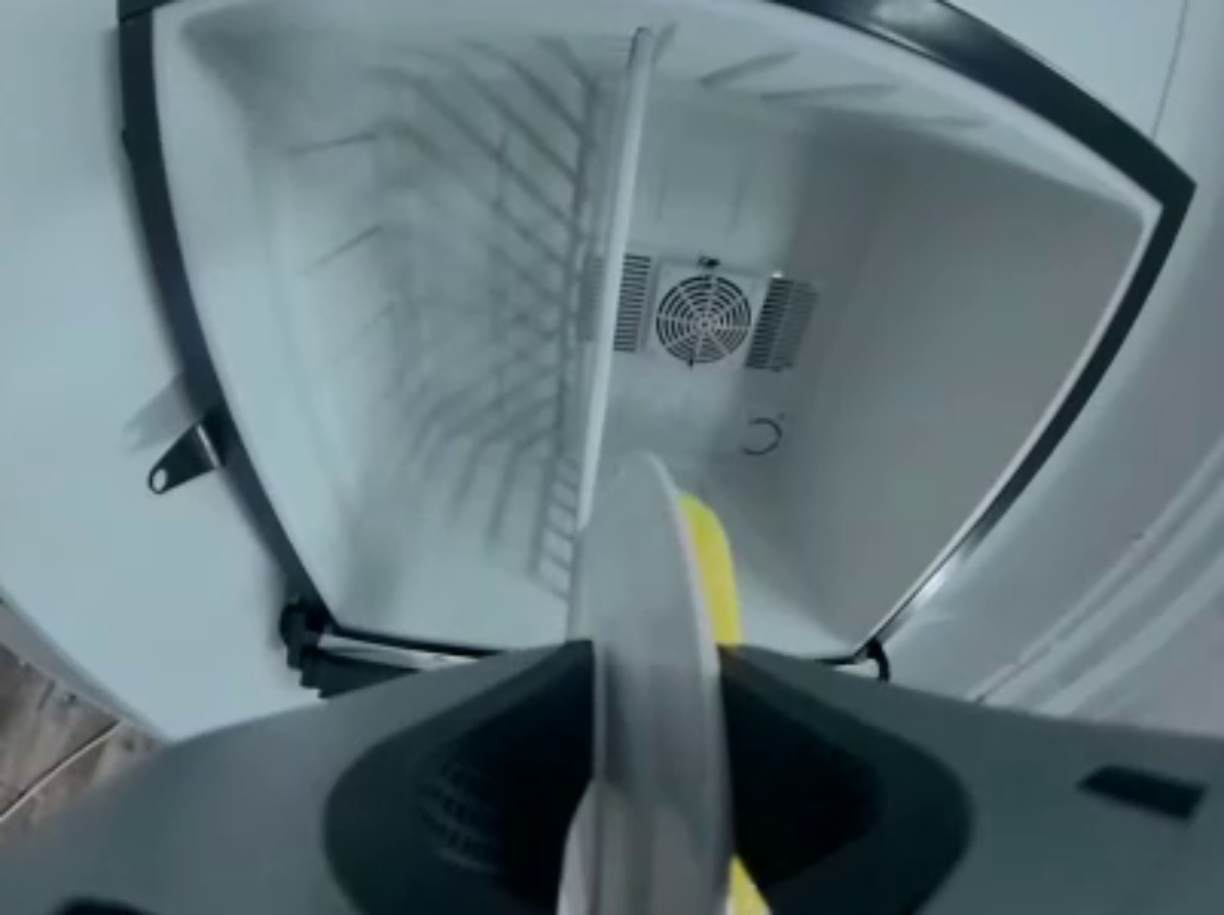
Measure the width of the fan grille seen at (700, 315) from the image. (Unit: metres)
0.074 m.
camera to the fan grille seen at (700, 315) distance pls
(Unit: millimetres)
355 mm.
